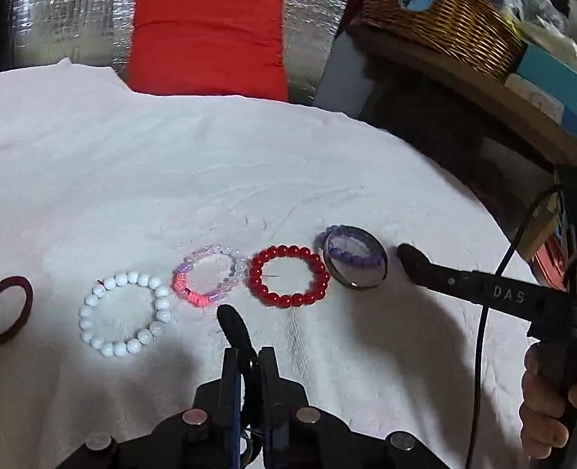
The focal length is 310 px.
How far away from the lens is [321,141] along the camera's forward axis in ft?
1.594

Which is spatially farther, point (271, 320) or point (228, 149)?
point (228, 149)

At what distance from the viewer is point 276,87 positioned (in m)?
0.730

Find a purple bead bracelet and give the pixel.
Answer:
(350, 255)

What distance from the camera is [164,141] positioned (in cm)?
35.4

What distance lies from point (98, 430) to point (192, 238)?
15.9 centimetres

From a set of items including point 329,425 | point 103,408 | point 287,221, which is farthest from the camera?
point 287,221

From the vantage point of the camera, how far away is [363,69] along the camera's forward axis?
1.000 m

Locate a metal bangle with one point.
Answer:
[360,286]

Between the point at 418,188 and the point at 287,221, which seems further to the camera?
the point at 418,188

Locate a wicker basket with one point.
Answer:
(445,19)

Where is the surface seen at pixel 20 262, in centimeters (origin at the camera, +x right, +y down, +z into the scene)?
(-20.2, 1.3, 16.8)

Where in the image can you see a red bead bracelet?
(290, 277)

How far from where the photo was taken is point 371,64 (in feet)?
3.237

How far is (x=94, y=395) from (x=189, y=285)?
0.326ft

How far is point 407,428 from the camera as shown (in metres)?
0.164

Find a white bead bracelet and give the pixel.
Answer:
[125,315]

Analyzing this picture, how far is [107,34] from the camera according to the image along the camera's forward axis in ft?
2.058

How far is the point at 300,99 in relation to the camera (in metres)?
0.996

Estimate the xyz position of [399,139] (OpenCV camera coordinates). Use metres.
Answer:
(0.268, -0.231, 0.680)

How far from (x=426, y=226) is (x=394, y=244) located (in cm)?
9.7

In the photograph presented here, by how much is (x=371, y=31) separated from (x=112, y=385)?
100.2 centimetres

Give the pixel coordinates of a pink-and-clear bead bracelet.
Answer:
(208,276)
